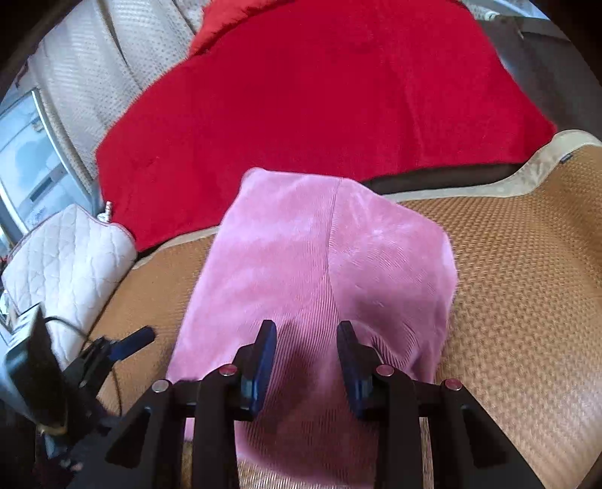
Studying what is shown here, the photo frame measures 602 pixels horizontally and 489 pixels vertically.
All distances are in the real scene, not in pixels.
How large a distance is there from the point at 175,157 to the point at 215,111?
166mm

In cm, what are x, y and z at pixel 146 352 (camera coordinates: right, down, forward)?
(-23.6, 13.4, 26.7)

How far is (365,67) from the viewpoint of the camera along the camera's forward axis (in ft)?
0.921

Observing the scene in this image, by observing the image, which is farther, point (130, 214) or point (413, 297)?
point (130, 214)

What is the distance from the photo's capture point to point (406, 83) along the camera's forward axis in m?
0.278

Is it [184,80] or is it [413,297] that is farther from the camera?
[184,80]

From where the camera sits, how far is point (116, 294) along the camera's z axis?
0.469 m

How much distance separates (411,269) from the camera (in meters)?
0.157

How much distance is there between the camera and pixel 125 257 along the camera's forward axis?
0.527 meters

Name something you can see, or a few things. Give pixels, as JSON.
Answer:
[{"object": "mat", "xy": [527, 282]}, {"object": "white quilted cushion", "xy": [63, 256]}]

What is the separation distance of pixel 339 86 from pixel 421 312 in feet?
1.256

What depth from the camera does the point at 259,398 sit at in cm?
7.5

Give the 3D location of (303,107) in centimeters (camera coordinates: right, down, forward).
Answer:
(-0.3, -28.3, 35.5)

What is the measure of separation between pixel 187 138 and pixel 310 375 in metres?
0.561

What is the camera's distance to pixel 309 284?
0.161 metres

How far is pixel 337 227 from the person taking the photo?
0.183 metres

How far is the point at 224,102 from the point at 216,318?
0.450 meters
